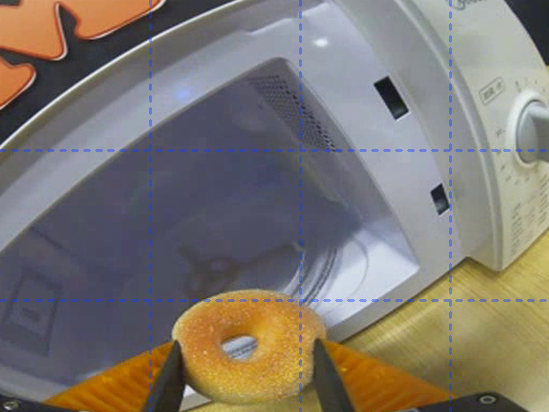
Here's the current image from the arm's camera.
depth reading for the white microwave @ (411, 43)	10.3 centimeters
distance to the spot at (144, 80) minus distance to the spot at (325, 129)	-4.5 centimeters
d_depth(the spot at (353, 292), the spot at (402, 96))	7.7 centimeters
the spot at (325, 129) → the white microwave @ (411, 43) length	5.7 centimeters
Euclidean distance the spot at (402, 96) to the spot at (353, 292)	13.6 centimeters
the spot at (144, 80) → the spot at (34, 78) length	50.4 centimeters
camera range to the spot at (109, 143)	10.6 centimeters
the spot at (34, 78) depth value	42.3 centimeters
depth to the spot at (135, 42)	45.6 centimeters
